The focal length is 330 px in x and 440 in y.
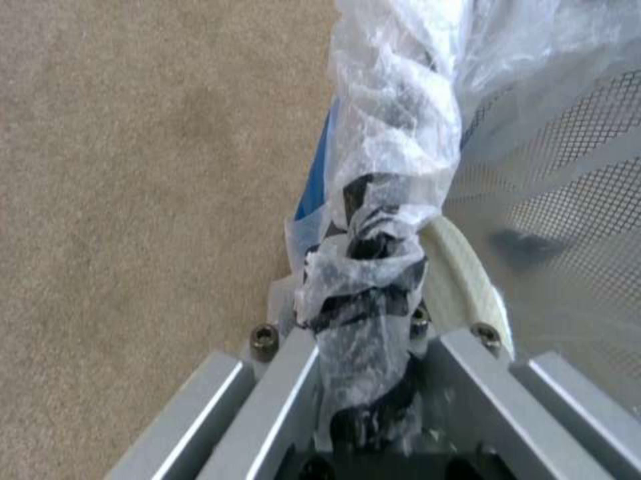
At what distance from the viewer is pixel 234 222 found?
37.4 cm

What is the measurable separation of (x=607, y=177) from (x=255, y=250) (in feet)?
1.01

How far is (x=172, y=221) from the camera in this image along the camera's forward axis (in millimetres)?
352

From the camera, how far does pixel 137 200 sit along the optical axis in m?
0.35

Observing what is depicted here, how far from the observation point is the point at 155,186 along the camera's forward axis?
0.35 meters

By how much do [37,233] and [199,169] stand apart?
0.523ft

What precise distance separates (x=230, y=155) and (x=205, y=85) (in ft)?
0.25

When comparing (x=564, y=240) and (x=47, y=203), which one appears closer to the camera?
(x=564, y=240)

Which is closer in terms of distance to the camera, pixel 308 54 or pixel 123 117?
pixel 123 117

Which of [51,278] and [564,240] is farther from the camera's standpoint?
[51,278]

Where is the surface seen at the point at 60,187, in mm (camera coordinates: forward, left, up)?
(326, 267, 42)

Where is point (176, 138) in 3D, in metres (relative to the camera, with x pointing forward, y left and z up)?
(0.373, 0.169, 0.091)

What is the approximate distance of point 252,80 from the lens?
42.0 centimetres

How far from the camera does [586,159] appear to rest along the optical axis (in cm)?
18.9

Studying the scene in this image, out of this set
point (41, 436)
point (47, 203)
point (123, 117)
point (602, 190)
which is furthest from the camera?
point (123, 117)

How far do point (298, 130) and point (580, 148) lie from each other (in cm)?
30.6

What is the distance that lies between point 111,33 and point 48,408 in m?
0.31

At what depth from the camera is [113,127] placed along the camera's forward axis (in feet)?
1.17

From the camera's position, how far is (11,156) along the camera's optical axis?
32.2cm

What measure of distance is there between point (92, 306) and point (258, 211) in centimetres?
18.1

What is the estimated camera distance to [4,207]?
310mm

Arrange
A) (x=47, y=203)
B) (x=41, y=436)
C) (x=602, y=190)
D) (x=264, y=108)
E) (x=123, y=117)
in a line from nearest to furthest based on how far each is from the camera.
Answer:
(x=602, y=190) → (x=41, y=436) → (x=47, y=203) → (x=123, y=117) → (x=264, y=108)

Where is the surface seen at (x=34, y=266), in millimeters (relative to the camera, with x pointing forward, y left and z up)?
(305, 275, -17)
